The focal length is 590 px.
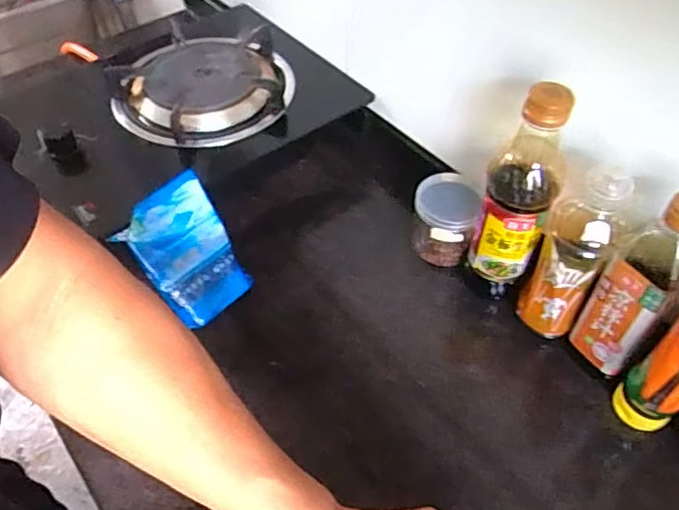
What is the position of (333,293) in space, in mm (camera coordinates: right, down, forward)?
(-7, 47, 711)

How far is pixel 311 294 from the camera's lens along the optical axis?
2.328ft

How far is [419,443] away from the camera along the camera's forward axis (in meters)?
0.59

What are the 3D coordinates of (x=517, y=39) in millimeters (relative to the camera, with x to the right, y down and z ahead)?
(198, -239, 655)

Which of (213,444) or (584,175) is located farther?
(584,175)

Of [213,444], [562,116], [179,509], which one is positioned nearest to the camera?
[213,444]

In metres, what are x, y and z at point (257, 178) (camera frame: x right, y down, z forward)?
(-0.115, -0.108, 0.830)

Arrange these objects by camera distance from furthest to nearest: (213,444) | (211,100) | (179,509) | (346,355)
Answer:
(211,100)
(346,355)
(179,509)
(213,444)

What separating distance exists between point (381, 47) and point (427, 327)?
45.0 cm

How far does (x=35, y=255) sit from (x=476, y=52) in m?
0.60

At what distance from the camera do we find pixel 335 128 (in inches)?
32.93

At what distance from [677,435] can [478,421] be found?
19.6 centimetres

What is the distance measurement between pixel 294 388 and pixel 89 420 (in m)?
0.29

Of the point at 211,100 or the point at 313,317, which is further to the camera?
the point at 211,100

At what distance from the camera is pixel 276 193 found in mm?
824

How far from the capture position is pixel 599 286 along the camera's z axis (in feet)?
1.85

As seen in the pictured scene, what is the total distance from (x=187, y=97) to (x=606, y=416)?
62.6 cm

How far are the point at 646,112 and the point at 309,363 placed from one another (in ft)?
1.39

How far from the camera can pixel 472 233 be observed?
2.242 ft

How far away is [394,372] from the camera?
641 mm

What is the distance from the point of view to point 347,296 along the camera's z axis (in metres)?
0.71

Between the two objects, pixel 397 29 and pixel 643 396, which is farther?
pixel 397 29

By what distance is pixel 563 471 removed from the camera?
22.61 inches
